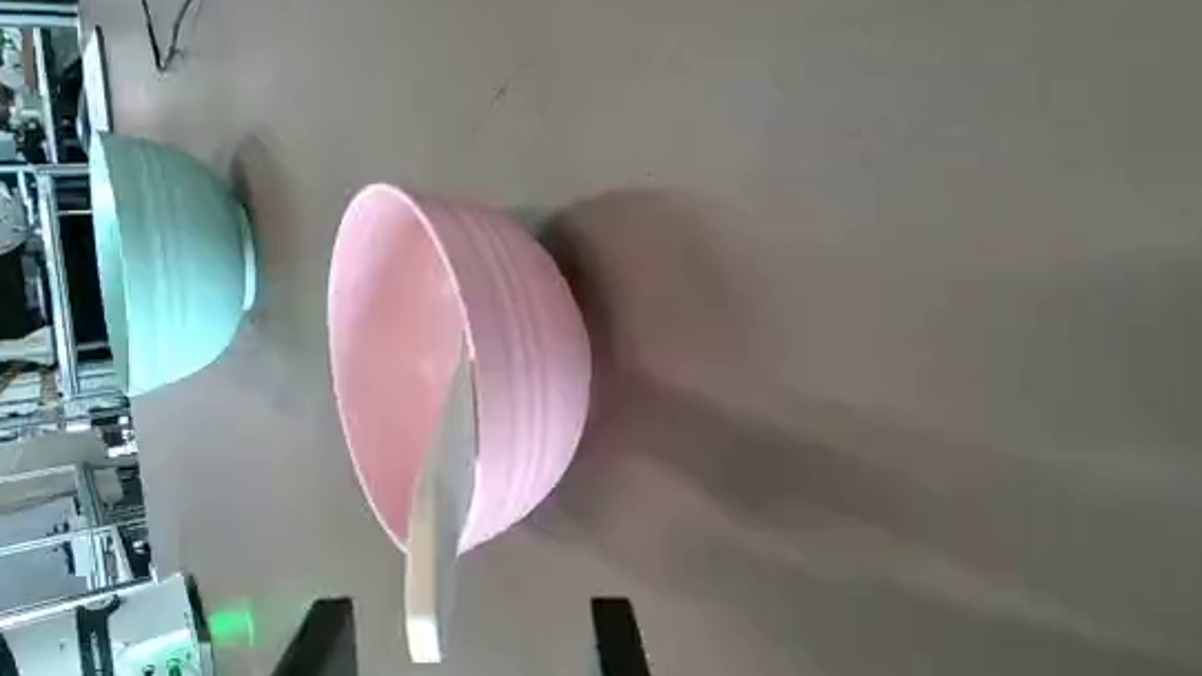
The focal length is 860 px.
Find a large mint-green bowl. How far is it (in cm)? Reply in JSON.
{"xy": [176, 260], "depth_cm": 57.5}
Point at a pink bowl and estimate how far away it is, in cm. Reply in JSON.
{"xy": [426, 298], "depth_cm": 31.5}
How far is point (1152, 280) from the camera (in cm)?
13.5
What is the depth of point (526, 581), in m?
0.332
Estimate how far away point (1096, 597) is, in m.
0.148
